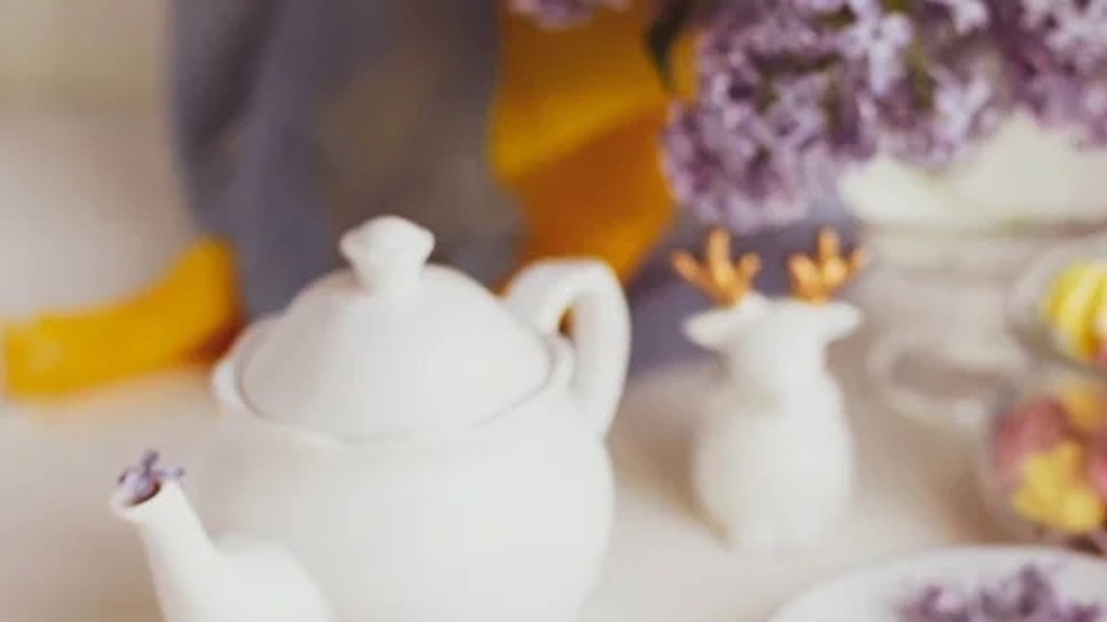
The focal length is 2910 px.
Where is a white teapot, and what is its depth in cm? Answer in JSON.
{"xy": [396, 501], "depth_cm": 81.2}
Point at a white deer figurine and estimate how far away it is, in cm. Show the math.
Pixel: (773, 396)
Edge pixels: (755, 257), (775, 549)
Apparent size = sqrt((775 - 755)**2 + (549 - 257)**2) = 293 px
Actual size ~ 9.7 cm
Depth = focal length * actual size / apparent size = 2910 * 9.7 / 293 = 96.3 cm
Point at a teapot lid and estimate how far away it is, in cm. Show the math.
Pixel: (389, 344)
Edge pixels: (239, 358), (540, 335)
Apparent size = sqrt((540 - 239)**2 + (358 - 335)**2) = 302 px
Actual size ~ 8.5 cm
Depth = focal length * actual size / apparent size = 2910 * 8.5 / 302 = 81.9 cm
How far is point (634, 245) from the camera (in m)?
1.08
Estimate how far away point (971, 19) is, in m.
0.89
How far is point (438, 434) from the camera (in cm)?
81.2
